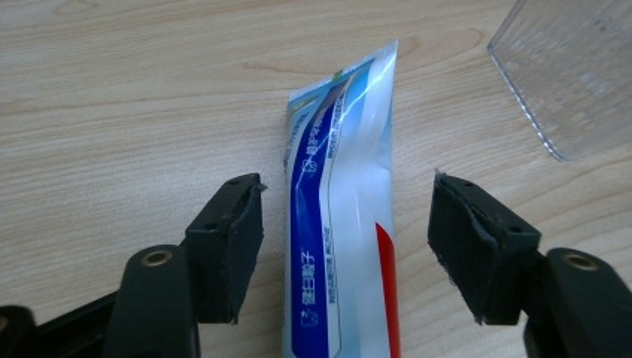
**How far would I have to move to get from the surface at (392, 148) to the surface at (529, 237) in a straight line, in cm? Just the number.**
9.4

**How far would I have to move to get from the toothpaste tube at (339, 217) to the surface at (501, 257) in a straight line, in cm? Just the number.**
5.0

**How far would I have to move to get from the surface at (181, 206) to the surface at (306, 24) in a straight line, in cm? Just the number.**
11.9

**How far would I have to move to get from the surface at (196, 273) to the surface at (42, 58) in a straight line, in cm? Just the number.**
15.9

**Find the difference in distance from the camera, the surface at (392, 148) versus the toothpaste tube at (339, 217). Measure in cm. Just the number.**
5.0

**Is the gap between the camera and the surface at (181, 206) smaller than 10 cm?**
no

**Depth reading at the surface at (196, 273), in cm? Just the number.**
7.0

